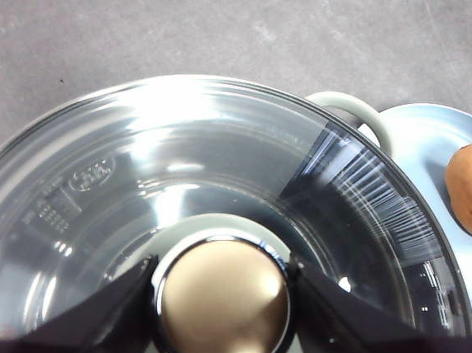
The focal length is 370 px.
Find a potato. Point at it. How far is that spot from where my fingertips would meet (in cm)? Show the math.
Where the fingertips would meet: at (221, 267), depth ≈ 13.3 cm
Potato: at (462, 172), depth ≈ 30.5 cm
Ahead = object depth - fingertip depth = 30.5 - 13.3 = 17.2 cm
Right of the fingertips ≈ 19.4 cm
Down from the fingertips ≈ -4.2 cm
Total distance = √(ahead² + right² + down²) = √(17.2² + 19.4² + (-4.2)²) = 26.3 cm
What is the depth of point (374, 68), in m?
0.390
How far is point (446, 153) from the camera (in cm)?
35.6
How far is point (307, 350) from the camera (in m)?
0.115
